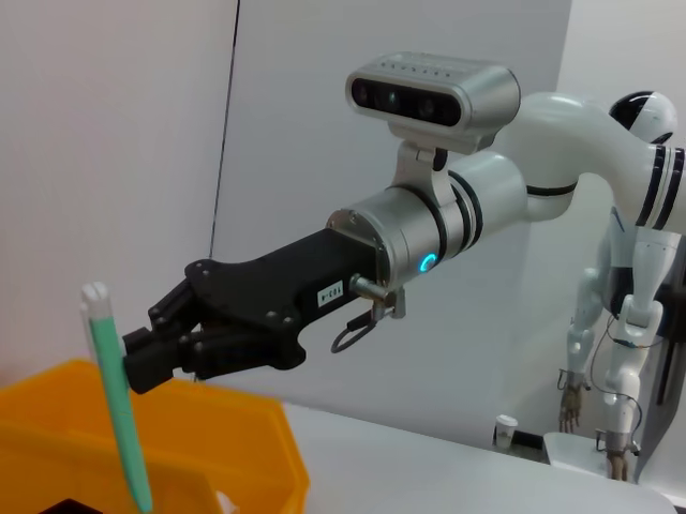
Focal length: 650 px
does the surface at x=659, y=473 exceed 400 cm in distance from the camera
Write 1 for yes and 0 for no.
0

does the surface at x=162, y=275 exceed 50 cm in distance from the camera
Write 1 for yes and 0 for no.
1

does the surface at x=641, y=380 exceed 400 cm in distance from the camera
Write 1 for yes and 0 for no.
0

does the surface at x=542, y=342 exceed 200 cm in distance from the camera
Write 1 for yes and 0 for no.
1

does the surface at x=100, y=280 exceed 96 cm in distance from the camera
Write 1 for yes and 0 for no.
0

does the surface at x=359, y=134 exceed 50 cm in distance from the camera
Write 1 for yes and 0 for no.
1

